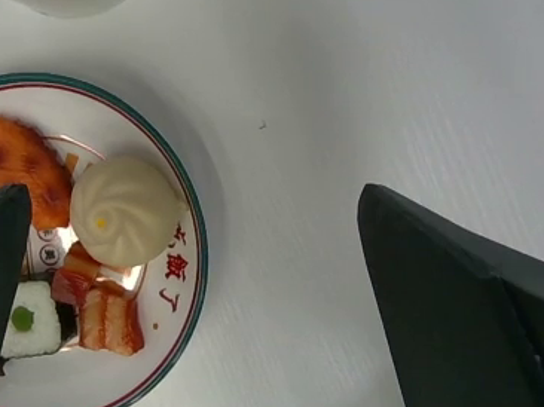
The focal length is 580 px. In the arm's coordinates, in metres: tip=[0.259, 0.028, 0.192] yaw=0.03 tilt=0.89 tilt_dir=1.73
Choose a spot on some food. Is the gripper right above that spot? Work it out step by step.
Food: pixel (125, 205)
Going straight down, the gripper lands at: (249, 162)
Offset right in the picture ≈ -0.059 m
Offset up in the picture ≈ -0.020 m
Picture right, in the arm's axes = (cos(yaw), sin(yaw)) = (cos(0.03), sin(0.03)) = (1.000, 0.030)
Picture up, in the arm's axes = (-sin(yaw), cos(yaw)) = (-0.030, 1.000)
Move = offset right × picture right + offset up × picture up = -0.059 × (1.000, 0.030) + (-0.020) × (-0.030, 1.000) = (-0.058, -0.022) m
New position = tip + move = (0.259, 0.028) + (-0.058, -0.022) = (0.201, 0.006) m
Length of the move = √((-0.058)² + (-0.022)²) = 0.062 m
Lined up (within 0.02 m)? 0.062 ≥ 0.02, so no
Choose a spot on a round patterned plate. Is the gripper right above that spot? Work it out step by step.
Round patterned plate: pixel (69, 388)
Going straight down, the gripper lands at: (249, 162)
Offset right in the picture ≈ -0.102 m
Offset up in the picture ≈ -0.129 m
Picture right, in the arm's axes = (cos(yaw), sin(yaw)) = (cos(0.03), sin(0.03)) = (1.000, 0.030)
Picture up, in the arm's axes = (-sin(yaw), cos(yaw)) = (-0.030, 1.000)
Move = offset right × picture right + offset up × picture up = -0.102 × (1.000, 0.030) + (-0.129) × (-0.030, 1.000) = (-0.098, -0.132) m
New position = tip + move = (0.259, 0.028) + (-0.098, -0.132) = (0.161, -0.104) m
Length of the move = √((-0.098)² + (-0.132)²) = 0.164 m
Lined up (within 0.02 m)? 0.164 ≥ 0.02, so no
